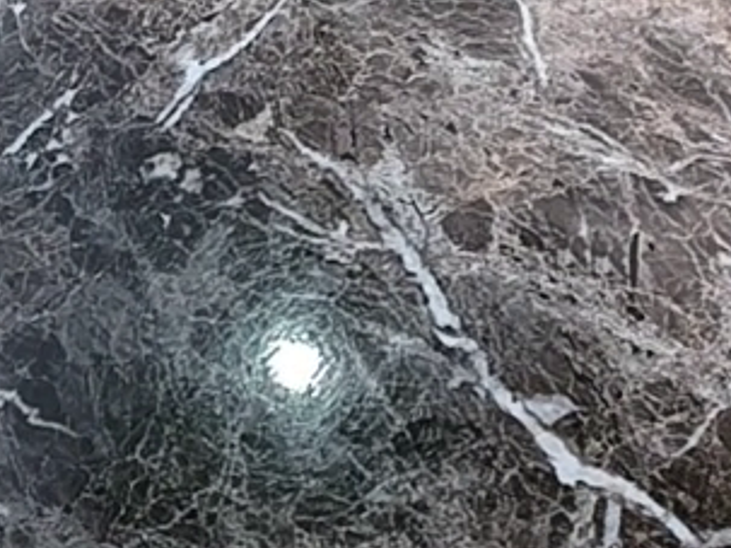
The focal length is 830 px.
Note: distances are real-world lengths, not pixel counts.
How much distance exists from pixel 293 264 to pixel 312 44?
88 mm

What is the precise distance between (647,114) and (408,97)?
0.253 feet

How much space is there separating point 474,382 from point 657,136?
9.5cm

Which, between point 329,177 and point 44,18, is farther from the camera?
point 44,18

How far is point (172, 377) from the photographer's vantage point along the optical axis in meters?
0.25

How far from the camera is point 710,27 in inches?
9.97

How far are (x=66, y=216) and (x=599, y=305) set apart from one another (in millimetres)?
186

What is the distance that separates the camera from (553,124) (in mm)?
251

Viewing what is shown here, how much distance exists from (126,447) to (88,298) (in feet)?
0.19

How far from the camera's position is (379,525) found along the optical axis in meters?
0.21

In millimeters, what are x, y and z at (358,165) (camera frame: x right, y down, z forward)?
(-2, -34, 263)

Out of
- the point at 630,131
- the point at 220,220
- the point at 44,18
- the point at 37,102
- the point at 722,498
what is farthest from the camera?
the point at 44,18

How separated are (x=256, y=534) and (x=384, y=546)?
3.7 cm

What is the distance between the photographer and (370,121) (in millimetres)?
269

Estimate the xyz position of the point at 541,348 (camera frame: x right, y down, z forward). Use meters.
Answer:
(0.048, 0.019, 0.222)

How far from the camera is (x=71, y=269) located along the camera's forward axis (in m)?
0.28

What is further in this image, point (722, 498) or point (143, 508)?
point (143, 508)

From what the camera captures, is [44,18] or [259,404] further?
[44,18]

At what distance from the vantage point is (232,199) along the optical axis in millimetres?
270

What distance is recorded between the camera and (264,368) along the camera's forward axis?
24.1 cm

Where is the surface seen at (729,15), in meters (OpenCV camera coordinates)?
(0.123, -0.088, 0.253)

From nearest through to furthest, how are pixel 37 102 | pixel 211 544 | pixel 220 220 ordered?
pixel 211 544 < pixel 220 220 < pixel 37 102

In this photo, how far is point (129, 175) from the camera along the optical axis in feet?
0.94
